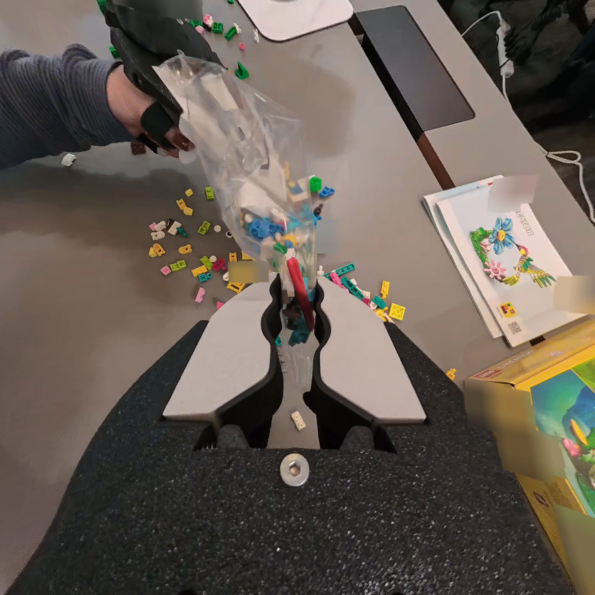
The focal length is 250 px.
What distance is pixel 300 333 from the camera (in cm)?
13.2

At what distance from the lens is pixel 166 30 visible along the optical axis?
0.202 m

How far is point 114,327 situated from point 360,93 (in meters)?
0.459

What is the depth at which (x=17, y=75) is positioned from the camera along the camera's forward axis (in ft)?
0.723

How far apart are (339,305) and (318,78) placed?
431 mm

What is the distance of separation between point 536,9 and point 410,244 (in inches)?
98.02

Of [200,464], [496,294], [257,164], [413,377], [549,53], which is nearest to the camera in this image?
[200,464]

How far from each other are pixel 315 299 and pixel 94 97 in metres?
0.281

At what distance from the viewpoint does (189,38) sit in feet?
0.705

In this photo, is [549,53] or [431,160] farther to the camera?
[549,53]

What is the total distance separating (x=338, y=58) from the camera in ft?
1.279

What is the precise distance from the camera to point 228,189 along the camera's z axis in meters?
0.099

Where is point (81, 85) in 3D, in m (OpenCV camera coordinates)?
(-0.188, -0.185, 0.218)

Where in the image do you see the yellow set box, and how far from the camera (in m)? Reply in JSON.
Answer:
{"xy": [547, 418], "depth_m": 0.214}

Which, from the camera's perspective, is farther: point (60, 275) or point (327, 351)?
point (60, 275)

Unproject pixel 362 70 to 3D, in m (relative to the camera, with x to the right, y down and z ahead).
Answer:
(0.101, -0.351, 0.386)

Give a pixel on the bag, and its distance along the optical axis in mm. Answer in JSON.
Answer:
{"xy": [244, 154], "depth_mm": 101}

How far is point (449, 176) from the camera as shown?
347mm

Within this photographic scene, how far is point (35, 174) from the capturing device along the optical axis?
1.005 feet
